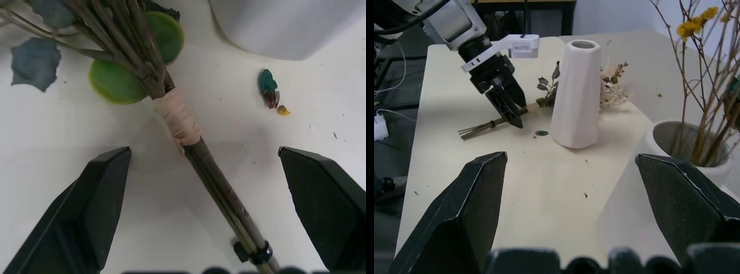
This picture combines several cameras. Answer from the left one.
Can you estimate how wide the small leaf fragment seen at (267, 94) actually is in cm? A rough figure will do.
1 cm
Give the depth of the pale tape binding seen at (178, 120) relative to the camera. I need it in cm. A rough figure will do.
10 cm
